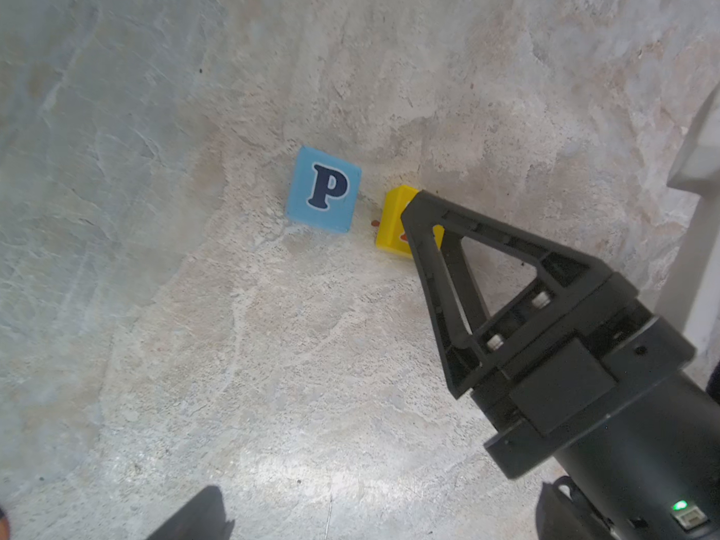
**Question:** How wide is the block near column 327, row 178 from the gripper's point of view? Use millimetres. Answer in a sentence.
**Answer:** The real width of the block near column 327, row 178 is roughly 28 millimetres.

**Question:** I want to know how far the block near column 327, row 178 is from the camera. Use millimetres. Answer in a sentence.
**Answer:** The z-distance from the camera to the block near column 327, row 178 is 152 millimetres.

